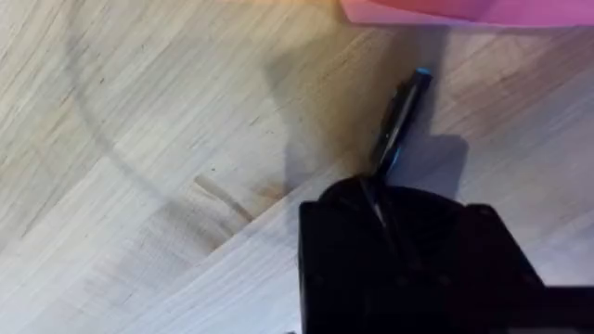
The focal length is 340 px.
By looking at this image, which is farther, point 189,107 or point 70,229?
point 70,229

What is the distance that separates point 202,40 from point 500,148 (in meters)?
0.182

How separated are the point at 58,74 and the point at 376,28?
174 mm

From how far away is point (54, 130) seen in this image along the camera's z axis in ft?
0.652

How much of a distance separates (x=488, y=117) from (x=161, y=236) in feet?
0.712

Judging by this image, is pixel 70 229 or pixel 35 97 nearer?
pixel 35 97

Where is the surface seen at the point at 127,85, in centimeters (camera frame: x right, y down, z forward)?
(-9.3, -4.7, 18.8)

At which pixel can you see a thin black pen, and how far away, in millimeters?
(400, 121), 193 millimeters

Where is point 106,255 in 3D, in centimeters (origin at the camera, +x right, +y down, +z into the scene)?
(-13.0, 5.9, 23.4)

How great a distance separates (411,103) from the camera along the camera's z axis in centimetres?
18.7

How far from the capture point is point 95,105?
0.193 meters

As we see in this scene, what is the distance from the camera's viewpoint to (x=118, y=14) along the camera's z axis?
174mm

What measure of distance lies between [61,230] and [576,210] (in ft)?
1.109

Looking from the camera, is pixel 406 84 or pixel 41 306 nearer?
pixel 406 84

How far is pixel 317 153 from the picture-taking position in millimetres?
203

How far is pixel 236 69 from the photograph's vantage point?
0.605 feet

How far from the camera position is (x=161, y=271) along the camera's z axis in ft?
0.784

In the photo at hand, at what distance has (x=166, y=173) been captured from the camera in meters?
0.209
